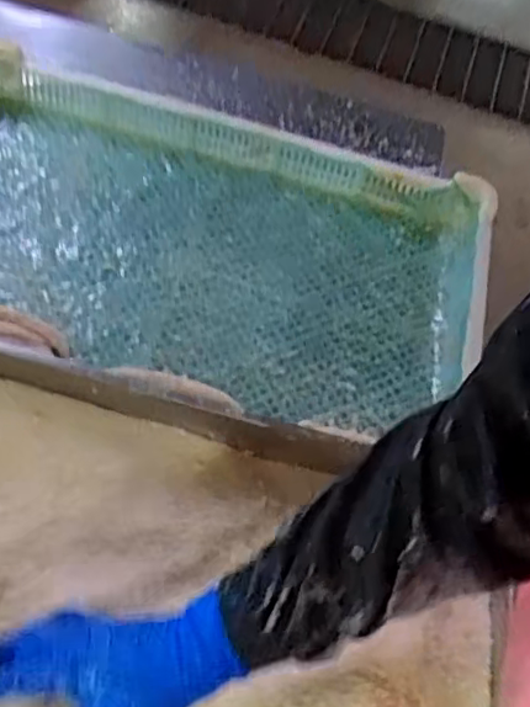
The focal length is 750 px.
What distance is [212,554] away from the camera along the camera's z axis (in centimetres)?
57.3

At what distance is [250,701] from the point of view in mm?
490

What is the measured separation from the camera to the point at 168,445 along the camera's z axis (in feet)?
1.994

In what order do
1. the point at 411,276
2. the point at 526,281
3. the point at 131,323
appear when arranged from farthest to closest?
1. the point at 526,281
2. the point at 411,276
3. the point at 131,323

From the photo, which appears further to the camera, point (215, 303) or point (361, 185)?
point (361, 185)

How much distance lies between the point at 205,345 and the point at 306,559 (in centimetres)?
32.4

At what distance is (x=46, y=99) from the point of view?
89.1 centimetres

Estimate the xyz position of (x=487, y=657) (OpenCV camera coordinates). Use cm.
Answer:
(16.0, 21.9, 52.6)

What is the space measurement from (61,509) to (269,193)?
1.508 feet

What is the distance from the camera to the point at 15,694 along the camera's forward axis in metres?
0.424

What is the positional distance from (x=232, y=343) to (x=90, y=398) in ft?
0.539

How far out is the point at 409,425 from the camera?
0.435 meters

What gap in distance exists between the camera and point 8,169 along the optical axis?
0.806 meters

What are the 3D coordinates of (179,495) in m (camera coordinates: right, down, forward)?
(-0.069, 0.115, 0.592)

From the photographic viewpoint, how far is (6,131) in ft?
2.809

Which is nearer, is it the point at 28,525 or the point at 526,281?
the point at 28,525

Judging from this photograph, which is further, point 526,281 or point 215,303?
point 526,281

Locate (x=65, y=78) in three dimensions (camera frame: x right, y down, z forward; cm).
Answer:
(-23.0, -31.5, 89.0)

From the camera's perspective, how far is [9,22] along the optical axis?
1081 mm

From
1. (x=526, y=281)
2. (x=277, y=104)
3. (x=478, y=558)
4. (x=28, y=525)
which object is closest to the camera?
(x=478, y=558)

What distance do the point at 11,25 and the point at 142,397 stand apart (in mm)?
744

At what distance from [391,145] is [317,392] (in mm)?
429

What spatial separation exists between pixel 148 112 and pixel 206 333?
30.4cm
